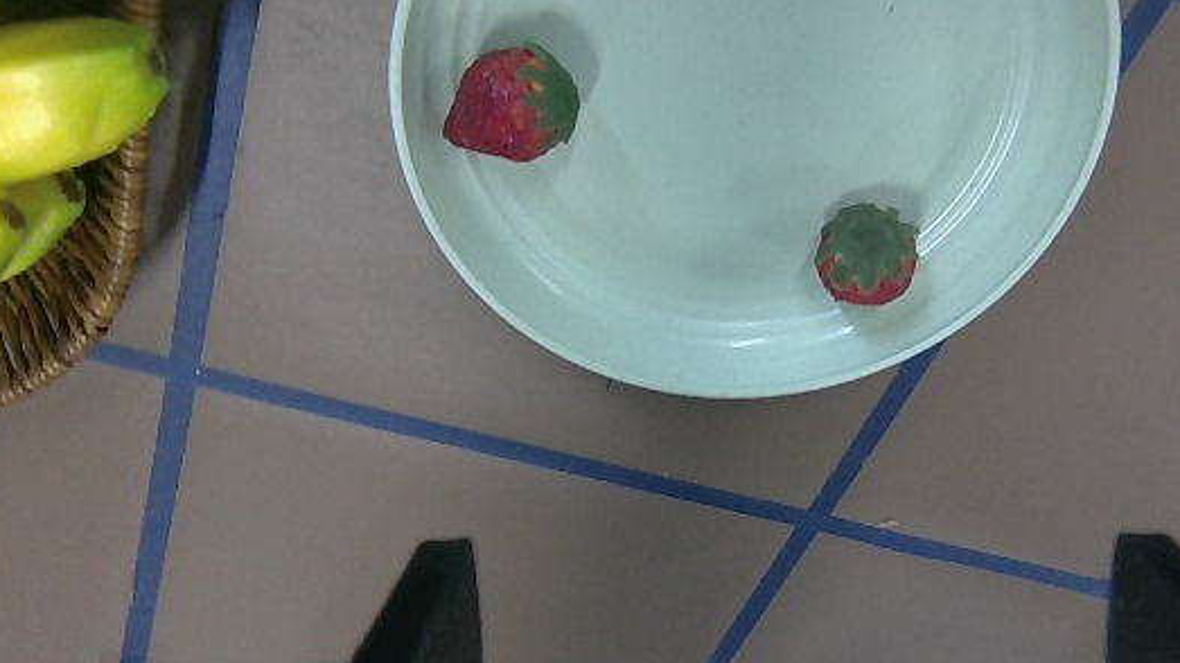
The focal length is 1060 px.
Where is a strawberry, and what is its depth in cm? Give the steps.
Location: (513, 107)
Edge pixels: (458, 84), (573, 117)
Span in pixels = sqrt((573 - 458)**2 + (117 - 84)**2) = 120 px
Real span ~ 3.1 cm
Depth = focal length * real span / span in pixels = 1060 * 3.1 / 120 = 27.4 cm
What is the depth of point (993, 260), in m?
0.32
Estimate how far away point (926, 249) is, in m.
0.33
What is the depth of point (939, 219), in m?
0.33
